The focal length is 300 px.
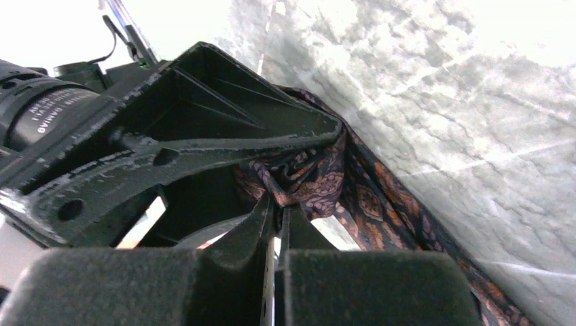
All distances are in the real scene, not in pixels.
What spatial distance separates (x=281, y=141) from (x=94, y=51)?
29.96 inches

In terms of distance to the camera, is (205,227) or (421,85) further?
(205,227)

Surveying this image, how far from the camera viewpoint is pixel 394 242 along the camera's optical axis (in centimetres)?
14.4

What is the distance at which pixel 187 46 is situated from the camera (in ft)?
0.987

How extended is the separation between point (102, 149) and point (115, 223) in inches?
1.76

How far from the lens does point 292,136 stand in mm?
129

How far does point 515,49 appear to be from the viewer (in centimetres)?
7.7

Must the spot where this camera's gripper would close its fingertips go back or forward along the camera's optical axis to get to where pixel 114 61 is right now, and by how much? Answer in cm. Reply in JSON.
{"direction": "forward", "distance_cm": 37.8}

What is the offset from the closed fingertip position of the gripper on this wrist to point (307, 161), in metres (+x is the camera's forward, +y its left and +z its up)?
(-0.014, -0.012, 0.019)

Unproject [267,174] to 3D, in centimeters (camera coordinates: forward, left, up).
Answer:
(13.2, 1.2, -0.6)

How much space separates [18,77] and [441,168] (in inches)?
8.00

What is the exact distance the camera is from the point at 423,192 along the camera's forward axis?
4.88 inches

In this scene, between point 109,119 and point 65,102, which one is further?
point 65,102

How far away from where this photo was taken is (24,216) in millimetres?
89

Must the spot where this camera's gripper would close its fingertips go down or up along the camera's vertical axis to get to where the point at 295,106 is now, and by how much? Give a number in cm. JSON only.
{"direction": "up", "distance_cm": 4.5}

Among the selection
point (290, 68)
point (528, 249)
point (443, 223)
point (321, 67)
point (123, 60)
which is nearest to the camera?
point (528, 249)

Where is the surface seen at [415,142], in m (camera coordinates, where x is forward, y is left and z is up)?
(0.117, -0.048, 0.008)

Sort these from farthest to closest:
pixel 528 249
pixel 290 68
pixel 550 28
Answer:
pixel 290 68 → pixel 528 249 → pixel 550 28

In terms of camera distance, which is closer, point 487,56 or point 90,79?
point 487,56

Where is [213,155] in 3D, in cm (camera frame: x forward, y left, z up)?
(11.5, 3.1, 0.3)

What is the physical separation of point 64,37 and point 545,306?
851 millimetres

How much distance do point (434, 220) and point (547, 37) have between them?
7.6 centimetres

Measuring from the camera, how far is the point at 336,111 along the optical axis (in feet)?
0.489

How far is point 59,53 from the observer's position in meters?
0.646

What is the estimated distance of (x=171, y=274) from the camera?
0.031 meters

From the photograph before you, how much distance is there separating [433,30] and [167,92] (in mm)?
105

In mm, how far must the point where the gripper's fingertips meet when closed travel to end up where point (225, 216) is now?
38
